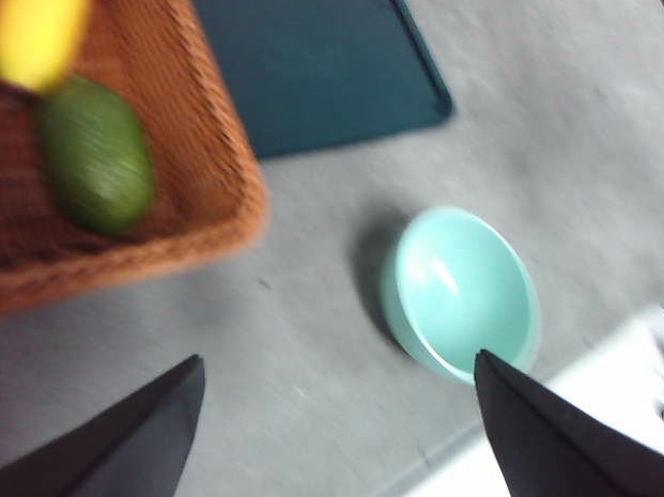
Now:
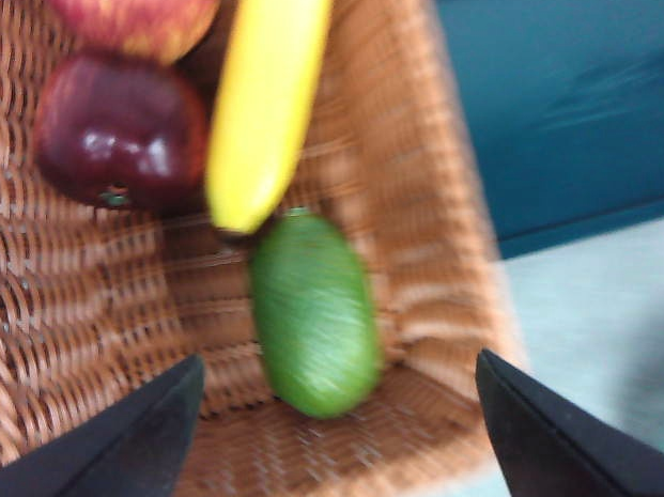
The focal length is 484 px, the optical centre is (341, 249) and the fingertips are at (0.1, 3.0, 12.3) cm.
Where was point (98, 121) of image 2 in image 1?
out of view
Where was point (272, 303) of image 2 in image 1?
[59, 135]
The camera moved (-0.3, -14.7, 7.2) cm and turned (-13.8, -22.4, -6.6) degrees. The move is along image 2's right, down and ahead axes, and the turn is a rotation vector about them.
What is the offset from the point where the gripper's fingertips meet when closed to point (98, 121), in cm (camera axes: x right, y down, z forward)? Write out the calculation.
In image 1: out of view, so can't triangulate
Estimated depth ≈ 17.0 cm
Right of the camera = (x - centre x) · depth / focal length = (98 - 341) · 17.0 / 484 = -8.5 cm
Down from the camera = (y - centre y) · depth / focal length = (121 - 249) · 17.0 / 484 = -4.5 cm
Offset = (right, down, depth) - fingertips = (-8.5, -4.5, 17.0) - (0.1, 3.0, 12.3) = (-8.6, -7.5, 4.7) cm
Between the fingers? no
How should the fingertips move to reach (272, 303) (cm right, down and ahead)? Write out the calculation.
In image 1: (59, 135)
Lens distortion: small
With the camera's turn undone = (59, 135) rotated by (13.8, 22.4, 6.6) degrees = (281, 5)
Disparity in y = 5 - 303 = -298 px
Pixels from centre = 5 - 249 = -244 px
Depth = (focal length · move down - pixels from centre · move ahead) / disparity = (484 · (-14.7) - (-244) · 7.2) / (-298) = (-7114.8 - (-1756.8)) / (-298) = -5358 / (-298) = 18.0 cm
Right of the camera = (x - centre x) · depth / focal length = (272 - 341) · 18.0 / 484 = -2.6 cm
Down from the camera = (y - centre y) · depth / focal length = (303 - 249) · 18.0 / 484 = 2.0 cm
Offset = (right, down, depth) - fingertips = (-2.6, 2.0, 18.0) - (0.1, 3.0, 12.3) = (-2.7, -1.0, 5.7) cm
Between the fingers? no
